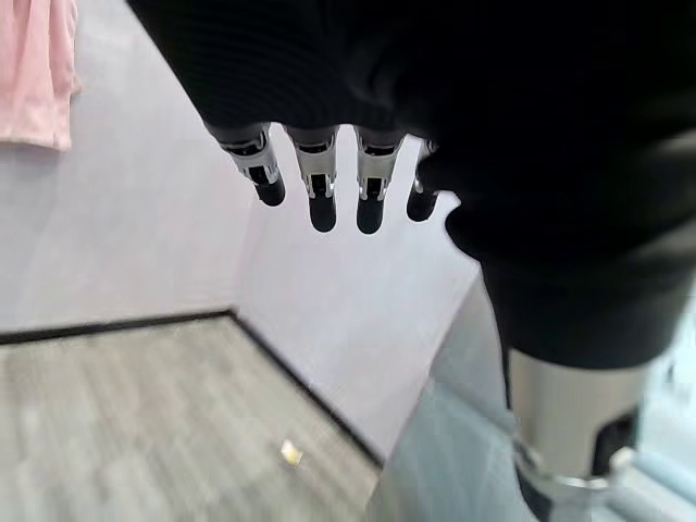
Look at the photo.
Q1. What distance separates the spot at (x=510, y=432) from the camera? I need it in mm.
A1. 185 mm

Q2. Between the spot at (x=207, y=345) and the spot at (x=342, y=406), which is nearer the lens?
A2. the spot at (x=342, y=406)

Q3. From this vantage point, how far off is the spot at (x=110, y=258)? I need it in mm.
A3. 942 mm

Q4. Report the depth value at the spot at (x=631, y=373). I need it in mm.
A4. 74 mm

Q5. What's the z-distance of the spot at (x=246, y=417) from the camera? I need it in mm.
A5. 899 mm

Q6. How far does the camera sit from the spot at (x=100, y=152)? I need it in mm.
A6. 823 mm

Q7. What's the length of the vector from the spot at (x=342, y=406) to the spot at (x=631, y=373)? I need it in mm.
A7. 934 mm

